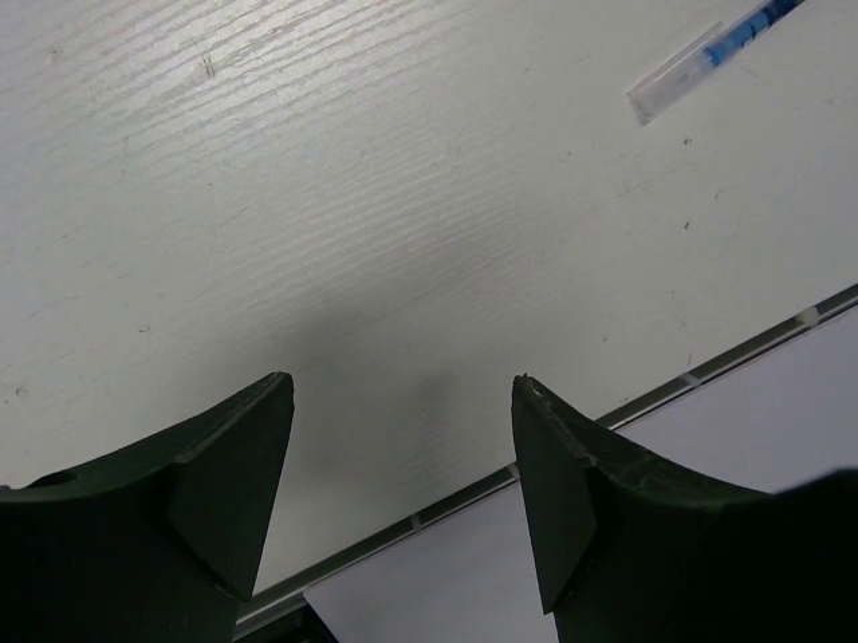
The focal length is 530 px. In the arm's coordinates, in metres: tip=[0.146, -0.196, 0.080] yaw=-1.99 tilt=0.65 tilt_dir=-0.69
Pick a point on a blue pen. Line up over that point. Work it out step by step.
Blue pen: pixel (660, 90)
Going straight down, the gripper lands at: (373, 323)
Offset right in the image ≈ 0.116 m
Offset up in the image ≈ 0.092 m
Image right, in the arm's axes = (cos(yaw), sin(yaw)) = (cos(-1.99), sin(-1.99)) = (-0.407, -0.913)
Image up, in the arm's axes = (-sin(yaw), cos(yaw)) = (0.913, -0.407)
Move = offset right × image right + offset up × image up = 0.116 × (-0.407, -0.913) + 0.092 × (0.913, -0.407) = (0.037, -0.143) m
Target = tip + move = (0.146, -0.196) + (0.037, -0.143) = (0.183, -0.339) m
Distance to move = √(0.037² + (-0.143)²) = 0.148 m
Lined up to begin with (within 0.02 m)? 0.148 ≥ 0.02, so no
